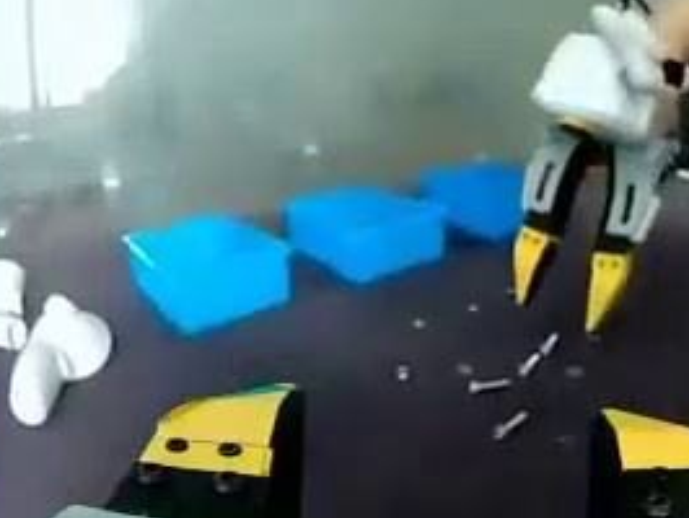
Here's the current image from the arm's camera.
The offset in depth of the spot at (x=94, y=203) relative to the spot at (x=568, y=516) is 0.50m.
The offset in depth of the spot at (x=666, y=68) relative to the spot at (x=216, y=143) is -0.46m.
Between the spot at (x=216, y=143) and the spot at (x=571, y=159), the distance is 0.56m.
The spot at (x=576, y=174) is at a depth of 0.36m.
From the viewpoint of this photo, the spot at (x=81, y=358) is 0.38m away.
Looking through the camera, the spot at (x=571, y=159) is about 0.35m away.
